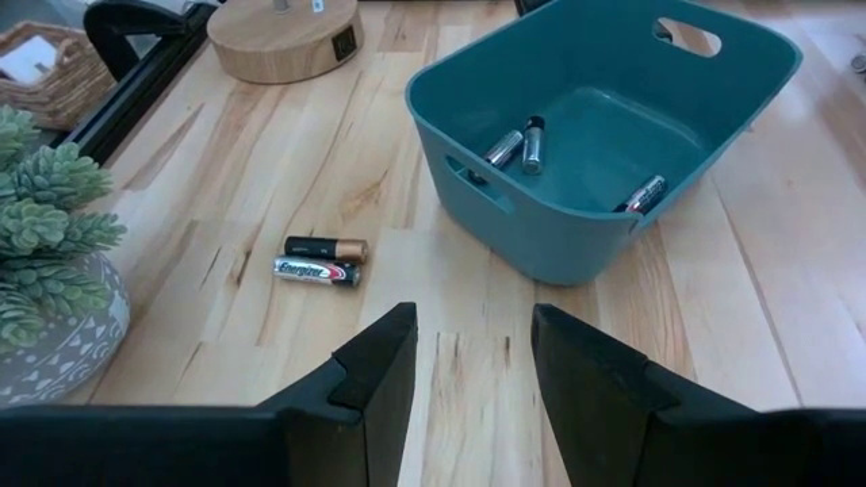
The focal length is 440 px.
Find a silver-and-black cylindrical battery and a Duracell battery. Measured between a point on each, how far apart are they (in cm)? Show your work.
Silver-and-black cylindrical battery: at (292, 268), depth: about 25.2 cm
Duracell battery: at (332, 249), depth: about 25.7 cm
Offset across the image: about 2.4 cm
Depth offset = 25.7 - 25.2 = 0.5 cm
Total distance = sqrt(offset across the image^2 + depth offset^2) = sqrt(2.4^2 + 0.5^2) = 2.5 cm
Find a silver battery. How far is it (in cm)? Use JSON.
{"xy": [533, 135], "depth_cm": 30.5}
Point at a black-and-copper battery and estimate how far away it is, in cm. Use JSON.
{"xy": [644, 198], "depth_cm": 26.6}
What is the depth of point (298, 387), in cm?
6.5
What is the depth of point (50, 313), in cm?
17.1
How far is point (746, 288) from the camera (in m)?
0.241
